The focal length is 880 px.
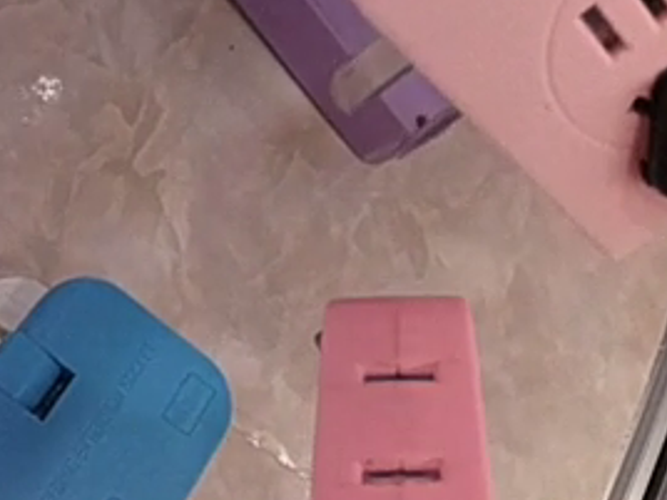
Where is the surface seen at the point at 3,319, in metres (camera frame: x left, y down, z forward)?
(0.083, 0.019, 0.212)

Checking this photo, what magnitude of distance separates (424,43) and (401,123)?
0.19 m

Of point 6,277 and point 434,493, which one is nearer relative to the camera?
point 434,493

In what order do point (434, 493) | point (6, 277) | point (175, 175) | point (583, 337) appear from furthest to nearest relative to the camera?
1. point (583, 337)
2. point (175, 175)
3. point (6, 277)
4. point (434, 493)

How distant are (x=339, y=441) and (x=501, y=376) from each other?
0.24 meters

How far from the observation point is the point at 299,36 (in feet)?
0.92

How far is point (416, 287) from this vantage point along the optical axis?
0.989 ft

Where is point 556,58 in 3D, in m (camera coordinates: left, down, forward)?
(-0.023, -0.020, 0.089)

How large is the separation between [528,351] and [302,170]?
108mm

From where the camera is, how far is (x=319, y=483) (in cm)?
7.8

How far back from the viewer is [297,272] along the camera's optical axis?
0.28 metres

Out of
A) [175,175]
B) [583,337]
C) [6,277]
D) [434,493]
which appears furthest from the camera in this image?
[583,337]

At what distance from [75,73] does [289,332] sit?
103 mm

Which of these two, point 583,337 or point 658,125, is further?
point 583,337

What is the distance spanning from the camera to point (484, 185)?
331mm

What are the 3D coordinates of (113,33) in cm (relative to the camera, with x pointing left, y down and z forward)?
(7.1, -6.8, 26.8)

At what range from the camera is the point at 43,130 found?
0.25m

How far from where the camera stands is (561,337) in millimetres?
329

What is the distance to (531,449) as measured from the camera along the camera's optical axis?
30.7cm

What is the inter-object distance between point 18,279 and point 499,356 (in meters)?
0.17

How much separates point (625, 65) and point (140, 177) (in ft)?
0.64

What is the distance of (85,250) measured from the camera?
24.6 cm

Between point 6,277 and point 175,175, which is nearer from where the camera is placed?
point 6,277
